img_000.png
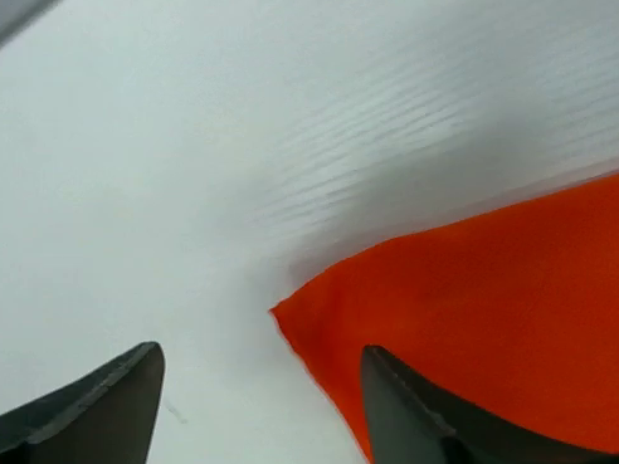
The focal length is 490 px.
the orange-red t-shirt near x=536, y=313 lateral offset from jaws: 9 cm to the right
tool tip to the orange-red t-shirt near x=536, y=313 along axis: 2 cm
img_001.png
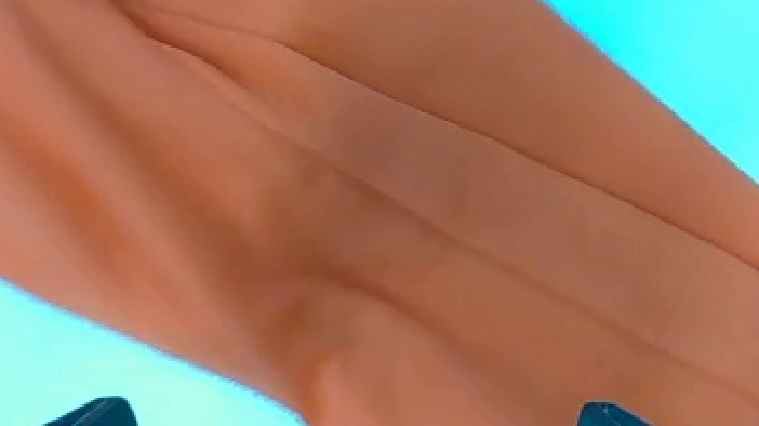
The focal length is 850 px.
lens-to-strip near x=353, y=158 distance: 26 cm
